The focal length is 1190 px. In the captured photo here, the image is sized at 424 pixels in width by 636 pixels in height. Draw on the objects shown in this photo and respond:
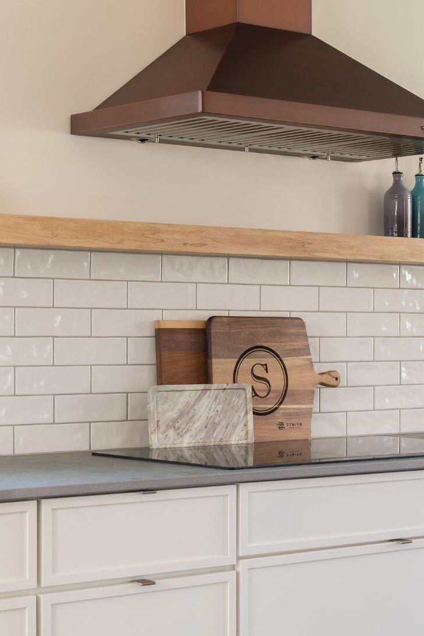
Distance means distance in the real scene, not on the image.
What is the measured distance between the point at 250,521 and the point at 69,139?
112 cm

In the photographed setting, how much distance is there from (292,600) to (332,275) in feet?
3.89

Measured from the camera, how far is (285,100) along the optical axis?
283 centimetres

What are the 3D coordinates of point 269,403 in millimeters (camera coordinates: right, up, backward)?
(160, -239, -3308)

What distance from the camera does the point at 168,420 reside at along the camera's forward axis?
3.07 metres

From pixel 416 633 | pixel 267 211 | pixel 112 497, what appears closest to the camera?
pixel 112 497

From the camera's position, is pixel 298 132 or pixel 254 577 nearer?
pixel 254 577

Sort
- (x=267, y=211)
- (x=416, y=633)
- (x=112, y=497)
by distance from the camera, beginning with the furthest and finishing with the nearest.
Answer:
(x=267, y=211) → (x=416, y=633) → (x=112, y=497)

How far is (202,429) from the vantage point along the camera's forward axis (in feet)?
10.2

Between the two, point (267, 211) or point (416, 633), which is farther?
point (267, 211)

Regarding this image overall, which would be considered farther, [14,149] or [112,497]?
[14,149]

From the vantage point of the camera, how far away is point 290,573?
262 cm

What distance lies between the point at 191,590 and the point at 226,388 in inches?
30.4

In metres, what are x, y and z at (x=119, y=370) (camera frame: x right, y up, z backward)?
(-0.24, -0.14, -3.14)

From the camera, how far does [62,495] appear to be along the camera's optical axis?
2323mm

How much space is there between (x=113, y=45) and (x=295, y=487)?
50.6 inches

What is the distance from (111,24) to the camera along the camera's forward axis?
3.15m

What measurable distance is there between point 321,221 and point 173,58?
2.28 ft

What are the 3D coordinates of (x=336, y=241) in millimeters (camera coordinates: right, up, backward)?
(348, 213, -3320)

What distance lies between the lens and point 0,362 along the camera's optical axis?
296cm

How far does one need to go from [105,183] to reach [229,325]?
509 millimetres

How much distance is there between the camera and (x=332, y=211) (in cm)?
354

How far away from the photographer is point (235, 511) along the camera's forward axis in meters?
2.54
